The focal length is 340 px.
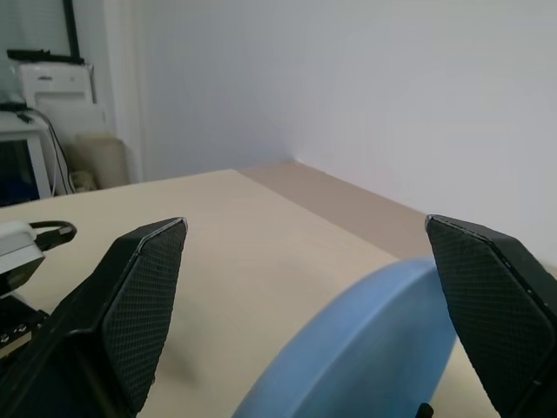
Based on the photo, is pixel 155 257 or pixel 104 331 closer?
pixel 104 331

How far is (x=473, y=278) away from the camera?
0.077 meters

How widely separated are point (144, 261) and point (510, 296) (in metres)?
0.073

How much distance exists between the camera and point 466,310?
0.264 feet

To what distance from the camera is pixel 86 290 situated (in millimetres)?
62

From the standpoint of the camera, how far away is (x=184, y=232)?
104 mm

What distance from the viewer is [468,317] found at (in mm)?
79

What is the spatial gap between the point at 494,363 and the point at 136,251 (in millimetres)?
78

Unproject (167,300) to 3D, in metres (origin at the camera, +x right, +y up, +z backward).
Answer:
(-0.027, -0.023, -0.086)

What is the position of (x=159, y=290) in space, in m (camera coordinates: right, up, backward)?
(-0.027, -0.019, -0.080)

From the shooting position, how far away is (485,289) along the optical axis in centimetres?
7.3

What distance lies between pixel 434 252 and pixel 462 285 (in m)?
0.016

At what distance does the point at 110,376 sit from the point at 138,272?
0.063 ft

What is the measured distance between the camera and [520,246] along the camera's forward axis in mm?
72

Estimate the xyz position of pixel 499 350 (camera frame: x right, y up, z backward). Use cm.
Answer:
(4.6, -2.9, -6.9)

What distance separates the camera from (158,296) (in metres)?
0.080

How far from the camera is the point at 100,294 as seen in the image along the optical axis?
0.198ft

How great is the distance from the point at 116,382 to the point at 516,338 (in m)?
0.074
